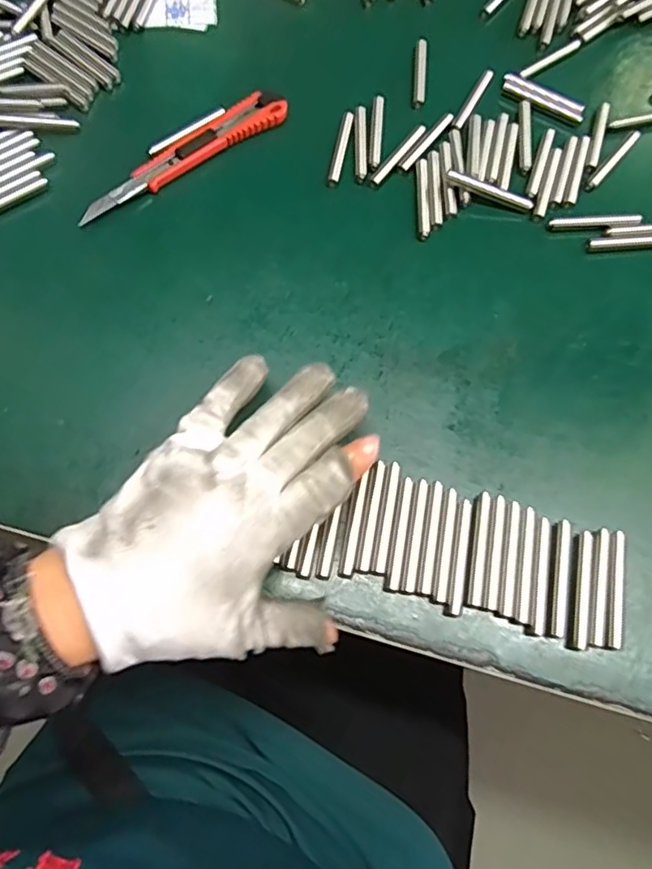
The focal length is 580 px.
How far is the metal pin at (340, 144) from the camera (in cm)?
37.6
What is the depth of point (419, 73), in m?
0.398
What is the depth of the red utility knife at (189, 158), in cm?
37.0
